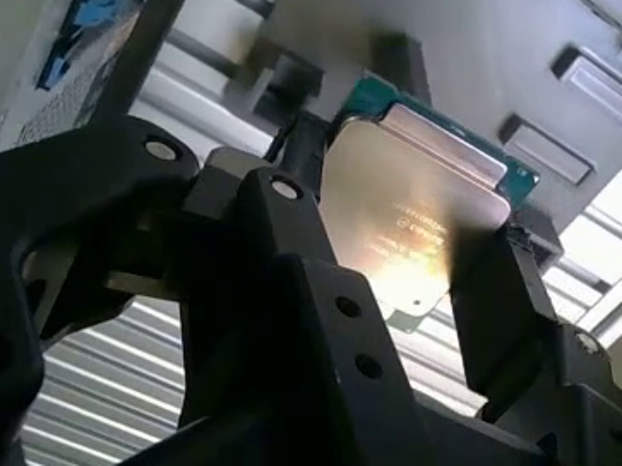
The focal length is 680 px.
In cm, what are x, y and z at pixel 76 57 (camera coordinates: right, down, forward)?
(-8.5, -6.4, 25.4)

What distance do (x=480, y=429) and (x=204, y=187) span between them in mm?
54

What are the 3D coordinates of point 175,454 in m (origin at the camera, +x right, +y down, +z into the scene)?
(-0.013, 0.022, 0.069)

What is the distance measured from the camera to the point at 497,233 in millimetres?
139

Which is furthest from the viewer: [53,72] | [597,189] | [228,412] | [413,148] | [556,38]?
[597,189]

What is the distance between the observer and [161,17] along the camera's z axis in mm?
346

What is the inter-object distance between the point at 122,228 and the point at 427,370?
421 mm

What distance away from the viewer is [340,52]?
0.360m

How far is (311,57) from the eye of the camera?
36.4cm

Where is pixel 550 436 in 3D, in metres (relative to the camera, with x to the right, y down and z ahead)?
(0.034, 0.029, 0.093)

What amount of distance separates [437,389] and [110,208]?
0.443 metres

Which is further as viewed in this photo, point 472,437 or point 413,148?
point 413,148

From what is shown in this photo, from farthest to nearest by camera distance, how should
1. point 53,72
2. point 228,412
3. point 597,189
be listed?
point 597,189 → point 53,72 → point 228,412

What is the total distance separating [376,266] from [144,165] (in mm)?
59

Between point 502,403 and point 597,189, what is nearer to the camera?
point 502,403

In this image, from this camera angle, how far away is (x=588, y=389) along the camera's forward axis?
9.5 centimetres

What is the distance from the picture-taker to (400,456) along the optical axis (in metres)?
0.068

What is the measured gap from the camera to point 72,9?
0.212 metres

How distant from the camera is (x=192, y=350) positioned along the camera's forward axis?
3.87 inches

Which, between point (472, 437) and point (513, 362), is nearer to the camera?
point (472, 437)

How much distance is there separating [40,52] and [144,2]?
144 mm

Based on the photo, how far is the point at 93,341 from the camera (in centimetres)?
49.2

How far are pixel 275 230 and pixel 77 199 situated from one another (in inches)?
1.00
